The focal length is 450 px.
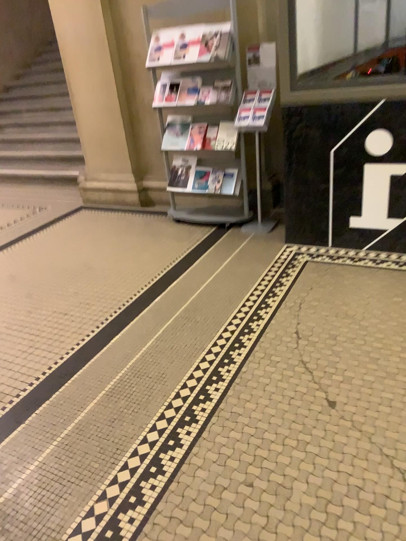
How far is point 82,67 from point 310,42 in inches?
78.8

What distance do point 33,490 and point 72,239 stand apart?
240 cm

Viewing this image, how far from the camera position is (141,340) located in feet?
7.40

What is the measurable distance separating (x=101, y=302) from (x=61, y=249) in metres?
1.02

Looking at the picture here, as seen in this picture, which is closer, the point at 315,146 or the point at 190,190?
the point at 315,146

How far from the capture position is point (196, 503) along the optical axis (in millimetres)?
1409

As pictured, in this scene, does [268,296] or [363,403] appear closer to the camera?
[363,403]

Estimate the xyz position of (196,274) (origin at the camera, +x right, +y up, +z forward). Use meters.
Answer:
(-0.03, -0.06, 2.83)

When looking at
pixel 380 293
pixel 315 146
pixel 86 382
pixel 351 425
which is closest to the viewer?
pixel 351 425

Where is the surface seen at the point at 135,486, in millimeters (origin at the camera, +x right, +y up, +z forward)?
(-222, -737, 1487)

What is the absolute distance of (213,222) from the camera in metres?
3.63

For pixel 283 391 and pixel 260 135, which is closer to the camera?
pixel 283 391

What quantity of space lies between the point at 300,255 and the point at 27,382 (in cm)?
177

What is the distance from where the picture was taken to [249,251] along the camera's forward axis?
307 centimetres

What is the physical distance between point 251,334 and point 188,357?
13.4 inches

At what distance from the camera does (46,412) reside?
1849 mm

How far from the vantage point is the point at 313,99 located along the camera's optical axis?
260 cm

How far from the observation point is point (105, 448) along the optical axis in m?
1.65

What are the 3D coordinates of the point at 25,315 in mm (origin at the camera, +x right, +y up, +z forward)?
(-1030, -293, 2607)

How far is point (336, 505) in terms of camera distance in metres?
1.35

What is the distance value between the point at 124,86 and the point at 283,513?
11.7ft

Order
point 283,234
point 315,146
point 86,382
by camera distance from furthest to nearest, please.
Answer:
point 283,234
point 315,146
point 86,382

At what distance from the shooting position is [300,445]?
156cm
